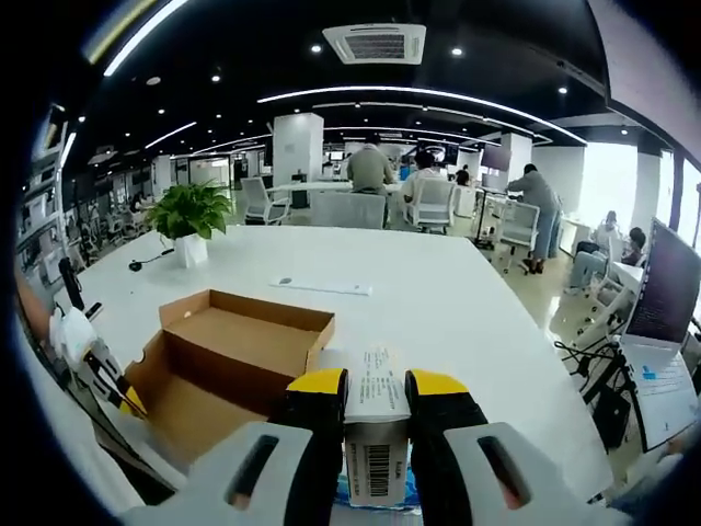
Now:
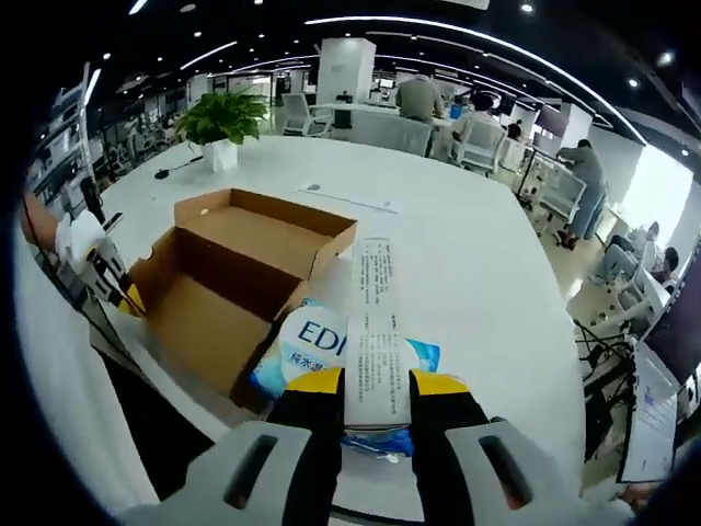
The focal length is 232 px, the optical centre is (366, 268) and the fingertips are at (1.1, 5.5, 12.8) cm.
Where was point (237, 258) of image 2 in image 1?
[231, 362]
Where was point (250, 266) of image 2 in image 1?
[246, 370]
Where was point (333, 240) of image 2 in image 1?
[318, 337]
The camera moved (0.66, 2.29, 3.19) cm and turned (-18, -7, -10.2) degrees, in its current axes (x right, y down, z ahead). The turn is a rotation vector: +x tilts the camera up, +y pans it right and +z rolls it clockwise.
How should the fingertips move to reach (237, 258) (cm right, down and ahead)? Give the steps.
Same point in image 1: (231, 362)
Lens distortion: too large to triangulate
Depth: about 27.8 cm
Right of the camera: about -17.5 cm
Down from the camera: about -1.4 cm
Offset = (right, down, depth) - fingertips = (-17.5, -1.4, 27.8) - (1.1, 5.5, 12.8) = (-18.6, -6.9, 15.0) cm
If I closed now, would that point be between the fingertips? no
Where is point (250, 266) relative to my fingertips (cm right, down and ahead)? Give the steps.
Same point in image 1: (246, 370)
Lens distortion: too large to triangulate
Depth: about 27.8 cm
Right of the camera: about -15.3 cm
Down from the camera: about -0.3 cm
Offset = (right, down, depth) - fingertips = (-15.3, -0.3, 27.8) - (1.1, 5.5, 12.8) = (-16.4, -5.8, 15.0) cm
If I closed now, would that point be between the fingertips? no
